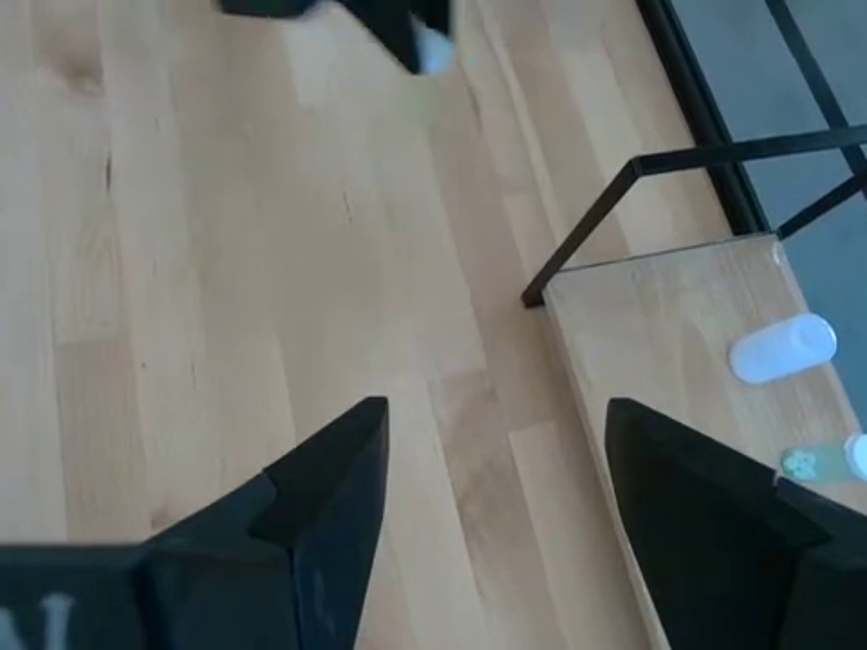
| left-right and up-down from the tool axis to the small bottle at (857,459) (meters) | 0.23 to the right / 0.14 down |
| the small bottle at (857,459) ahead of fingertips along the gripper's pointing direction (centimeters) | 19 |
